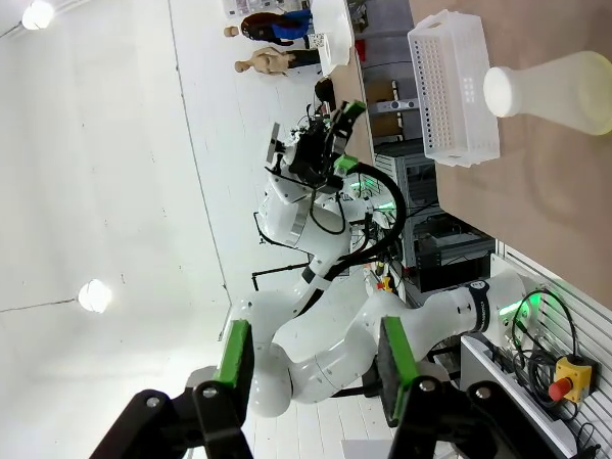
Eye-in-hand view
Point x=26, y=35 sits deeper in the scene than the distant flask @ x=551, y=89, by 10 feet.
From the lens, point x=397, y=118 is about 13 feet away.
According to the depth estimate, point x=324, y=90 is 8 feet from the camera.
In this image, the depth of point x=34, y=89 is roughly 12 feet.
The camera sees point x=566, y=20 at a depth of 1 foot.
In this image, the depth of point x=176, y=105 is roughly 13 feet.
